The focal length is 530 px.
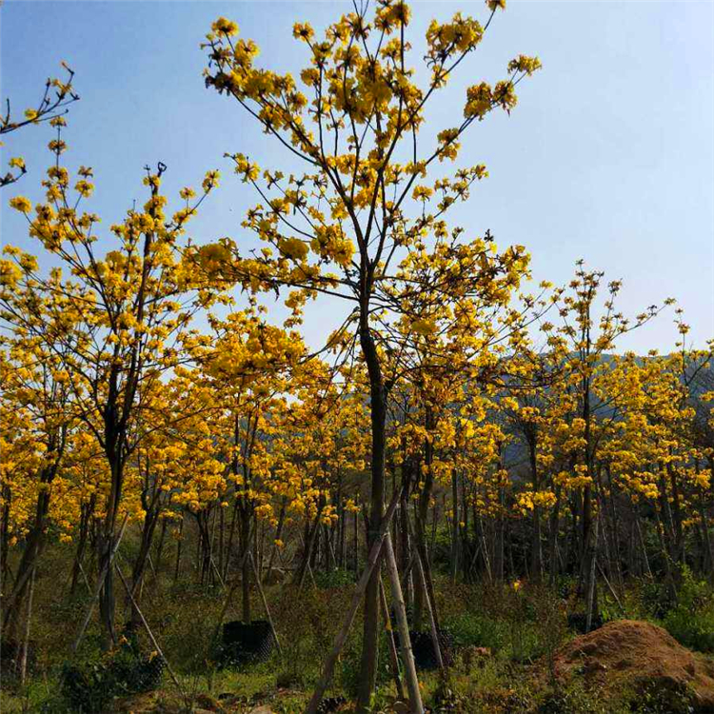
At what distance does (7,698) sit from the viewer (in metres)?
6.18

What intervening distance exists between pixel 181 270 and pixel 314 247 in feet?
7.19

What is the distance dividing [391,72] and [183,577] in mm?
21406

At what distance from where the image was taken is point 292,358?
359cm

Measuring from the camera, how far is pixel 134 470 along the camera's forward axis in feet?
32.7

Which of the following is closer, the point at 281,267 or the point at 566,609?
the point at 281,267

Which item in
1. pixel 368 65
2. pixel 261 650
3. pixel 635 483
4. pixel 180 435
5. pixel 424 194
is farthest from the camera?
pixel 635 483

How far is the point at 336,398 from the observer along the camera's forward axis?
4.32 meters

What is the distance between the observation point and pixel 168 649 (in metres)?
8.10

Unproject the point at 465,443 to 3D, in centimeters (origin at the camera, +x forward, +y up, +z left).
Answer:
(732, -118, -148)

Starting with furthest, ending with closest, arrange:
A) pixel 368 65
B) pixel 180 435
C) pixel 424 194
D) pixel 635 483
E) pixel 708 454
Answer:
pixel 708 454
pixel 635 483
pixel 180 435
pixel 424 194
pixel 368 65

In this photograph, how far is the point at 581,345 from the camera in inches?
384

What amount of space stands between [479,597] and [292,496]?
427 centimetres

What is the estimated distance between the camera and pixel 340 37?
3557 millimetres

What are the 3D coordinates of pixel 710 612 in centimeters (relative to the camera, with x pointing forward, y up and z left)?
(886, -424, -586)

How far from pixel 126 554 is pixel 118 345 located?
70.2 feet

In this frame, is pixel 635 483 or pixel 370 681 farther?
pixel 635 483

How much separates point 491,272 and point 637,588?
13094 mm

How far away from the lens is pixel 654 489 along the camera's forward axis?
10.2 metres

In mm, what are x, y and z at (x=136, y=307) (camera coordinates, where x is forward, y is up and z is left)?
(5938, 555, 2447)

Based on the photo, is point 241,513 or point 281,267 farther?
point 241,513

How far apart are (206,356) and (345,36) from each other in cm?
333

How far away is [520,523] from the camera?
24.0 m
